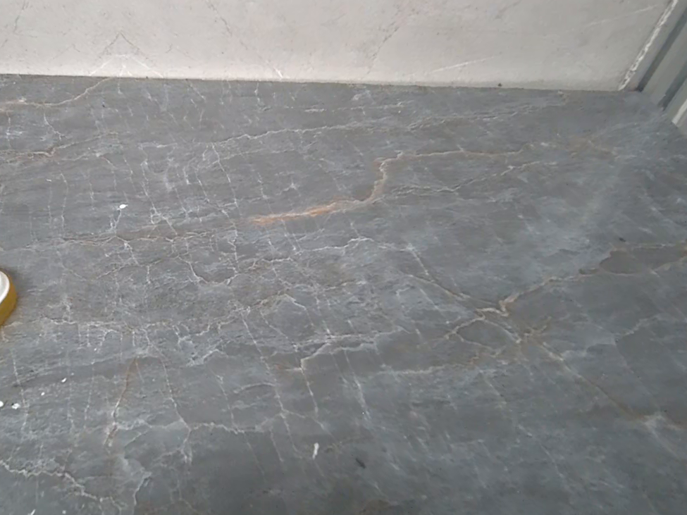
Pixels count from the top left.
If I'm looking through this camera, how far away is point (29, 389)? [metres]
The depth is 0.179 metres.

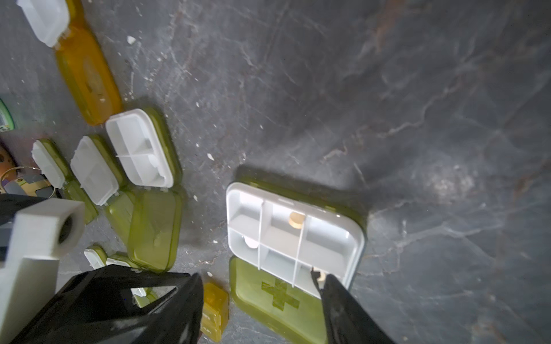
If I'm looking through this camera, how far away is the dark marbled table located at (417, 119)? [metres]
The depth is 0.089 metres.

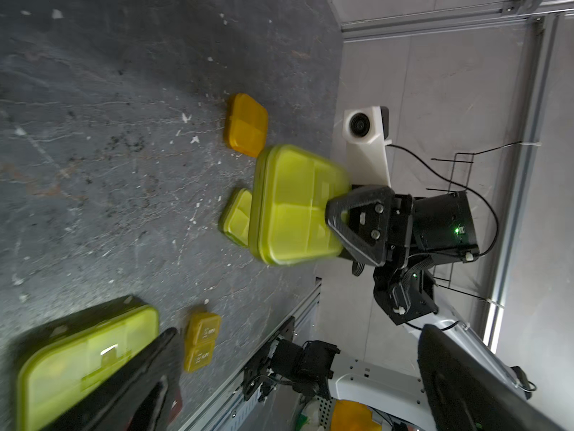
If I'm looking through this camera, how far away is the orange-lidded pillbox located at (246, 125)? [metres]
The depth is 0.326 metres.

